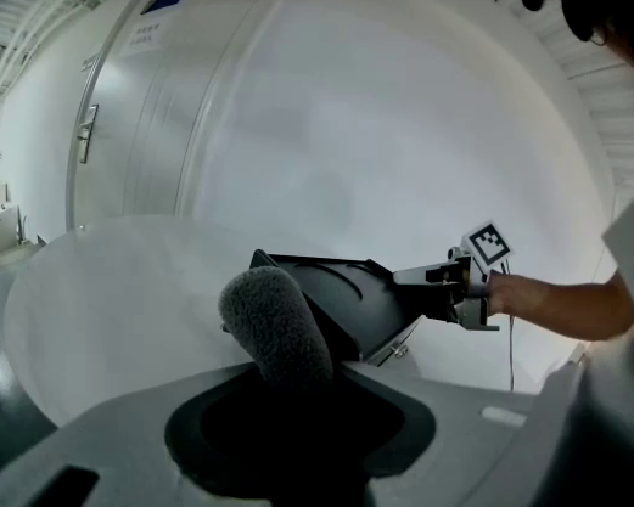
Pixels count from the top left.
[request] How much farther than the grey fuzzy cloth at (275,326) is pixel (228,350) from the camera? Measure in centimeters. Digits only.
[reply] 6.9
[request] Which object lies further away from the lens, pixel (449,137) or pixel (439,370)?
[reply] pixel (449,137)
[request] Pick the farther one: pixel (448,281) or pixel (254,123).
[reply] pixel (254,123)
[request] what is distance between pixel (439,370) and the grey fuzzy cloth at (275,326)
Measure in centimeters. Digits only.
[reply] 39.4
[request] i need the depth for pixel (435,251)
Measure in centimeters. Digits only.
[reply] 63.2
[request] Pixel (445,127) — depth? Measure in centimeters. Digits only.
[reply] 53.5
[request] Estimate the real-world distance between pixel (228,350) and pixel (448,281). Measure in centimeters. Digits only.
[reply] 32.0
